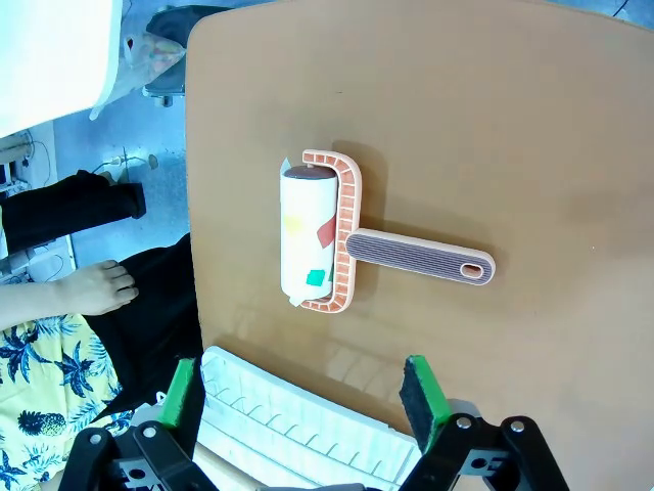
Q1. Answer this for the image: the lint roller at (337, 247) closer to the camera than the table at (531, 123)? Return a boolean.
A1. false

Q2. distance the table at (531, 123) and the lint roller at (337, 247)
Round it. Write numbers in words.
A2. seven inches

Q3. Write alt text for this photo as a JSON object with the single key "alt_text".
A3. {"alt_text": "A lint roller with a pink and grey handle lies on a tan tabletop, with a robot gripper's green-tipped jaws at the bottom and a seated person partly visible at the left."}

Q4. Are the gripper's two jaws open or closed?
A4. Open

Q5. Is pixel (385, 255) more than 30 inches from where the picture was taken? Return a boolean.
A5. false

Q6. Give me the range from the camera to pixel (524, 72). Round it. Write numbers in words.
A6. eight inches

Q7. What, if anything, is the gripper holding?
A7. The gripper isn't holding anything.

